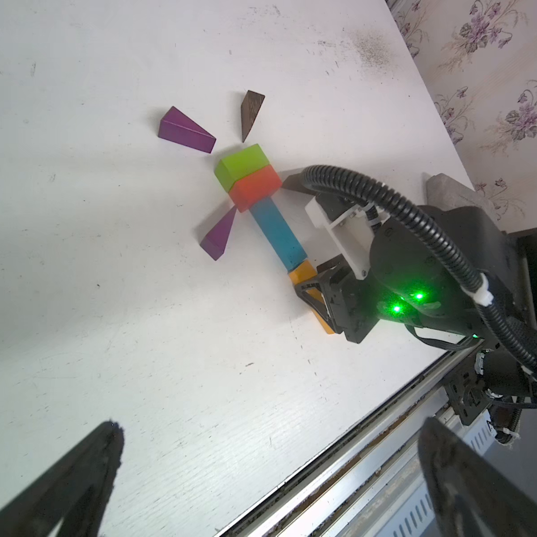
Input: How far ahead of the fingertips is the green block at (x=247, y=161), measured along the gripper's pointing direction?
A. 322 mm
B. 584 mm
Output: A. 322 mm
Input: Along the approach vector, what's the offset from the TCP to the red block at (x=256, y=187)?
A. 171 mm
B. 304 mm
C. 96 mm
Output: B. 304 mm
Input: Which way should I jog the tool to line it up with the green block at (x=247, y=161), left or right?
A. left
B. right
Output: A. left
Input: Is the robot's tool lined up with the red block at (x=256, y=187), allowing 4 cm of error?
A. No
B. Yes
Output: B. Yes
